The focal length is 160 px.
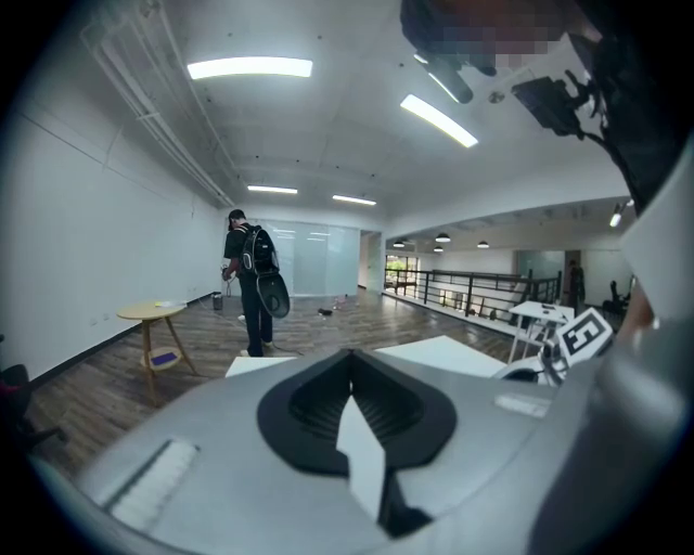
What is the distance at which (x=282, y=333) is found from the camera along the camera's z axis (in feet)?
7.06

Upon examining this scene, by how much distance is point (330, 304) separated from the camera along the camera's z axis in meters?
3.90

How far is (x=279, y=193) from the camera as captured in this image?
4.16 meters

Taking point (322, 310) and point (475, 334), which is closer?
point (475, 334)

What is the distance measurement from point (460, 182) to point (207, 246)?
5.83m

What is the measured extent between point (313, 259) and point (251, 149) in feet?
10.29

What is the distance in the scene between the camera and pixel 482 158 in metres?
2.17

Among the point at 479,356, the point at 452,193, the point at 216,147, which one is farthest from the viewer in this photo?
the point at 452,193

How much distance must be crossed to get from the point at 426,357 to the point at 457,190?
3.67 m

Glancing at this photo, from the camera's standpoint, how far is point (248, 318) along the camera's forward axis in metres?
1.41

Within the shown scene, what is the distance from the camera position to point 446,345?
58.6 cm

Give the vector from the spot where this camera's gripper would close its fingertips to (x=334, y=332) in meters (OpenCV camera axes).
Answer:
(-0.208, 0.808, 2.214)

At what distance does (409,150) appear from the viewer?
279.6 cm

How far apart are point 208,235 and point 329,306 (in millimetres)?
3409

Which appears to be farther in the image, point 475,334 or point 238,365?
point 475,334

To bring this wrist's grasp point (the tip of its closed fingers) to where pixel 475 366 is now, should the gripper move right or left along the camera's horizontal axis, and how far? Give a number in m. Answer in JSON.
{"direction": "right", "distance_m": 0.416}

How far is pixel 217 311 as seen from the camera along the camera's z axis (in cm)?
258.2

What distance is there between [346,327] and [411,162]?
377.0 cm

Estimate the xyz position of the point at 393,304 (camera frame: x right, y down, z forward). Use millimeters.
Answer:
(1181, 803, 4200)

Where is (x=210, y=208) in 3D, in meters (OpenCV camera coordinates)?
(-3.341, -1.586, 3.168)

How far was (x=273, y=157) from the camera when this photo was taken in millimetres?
3066

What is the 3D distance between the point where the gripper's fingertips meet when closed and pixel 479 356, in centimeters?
66.0

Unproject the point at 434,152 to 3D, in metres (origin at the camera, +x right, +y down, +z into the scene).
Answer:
(1.778, -2.513, 2.715)

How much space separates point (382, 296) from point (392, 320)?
2.19 meters

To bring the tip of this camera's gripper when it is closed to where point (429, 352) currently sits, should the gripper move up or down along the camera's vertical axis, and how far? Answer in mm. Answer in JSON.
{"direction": "down", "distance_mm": 240}

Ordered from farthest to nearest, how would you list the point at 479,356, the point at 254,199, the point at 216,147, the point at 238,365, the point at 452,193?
the point at 254,199, the point at 452,193, the point at 216,147, the point at 479,356, the point at 238,365

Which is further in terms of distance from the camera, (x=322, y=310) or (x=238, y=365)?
(x=322, y=310)
